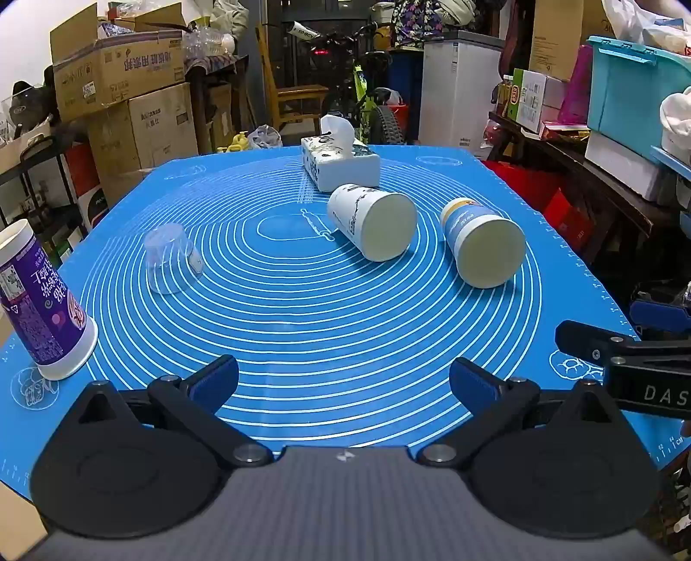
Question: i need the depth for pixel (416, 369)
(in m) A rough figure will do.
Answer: It's roughly 0.21 meters from the lens.

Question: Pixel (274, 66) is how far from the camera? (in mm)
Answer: Somewhere near 2150 millimeters.

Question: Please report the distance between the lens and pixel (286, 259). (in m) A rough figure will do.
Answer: 0.31 meters, roughly.

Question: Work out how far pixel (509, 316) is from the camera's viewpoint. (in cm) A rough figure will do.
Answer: That's 25 centimeters.

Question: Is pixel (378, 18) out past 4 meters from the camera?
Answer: No

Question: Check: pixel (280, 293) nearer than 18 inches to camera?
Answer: Yes

